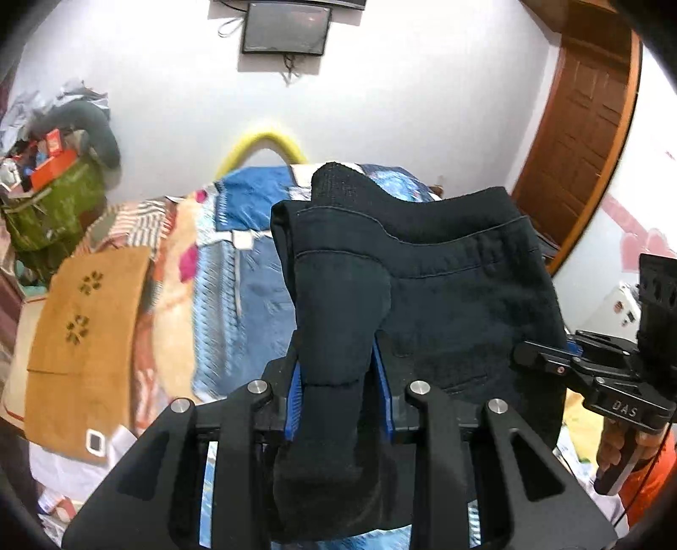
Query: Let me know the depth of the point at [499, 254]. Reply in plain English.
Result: Approximately 0.148 m.
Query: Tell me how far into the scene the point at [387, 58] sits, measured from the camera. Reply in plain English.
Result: Maybe 1.049 m.
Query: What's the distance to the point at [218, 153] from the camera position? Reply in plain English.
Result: Roughly 1.184 m.
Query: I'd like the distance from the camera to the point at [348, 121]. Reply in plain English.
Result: Roughly 1.295 m from the viewpoint.
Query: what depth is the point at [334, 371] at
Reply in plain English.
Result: Roughly 0.088 m from the viewpoint.
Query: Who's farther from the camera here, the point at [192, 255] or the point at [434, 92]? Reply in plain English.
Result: The point at [434, 92] lies farther out.
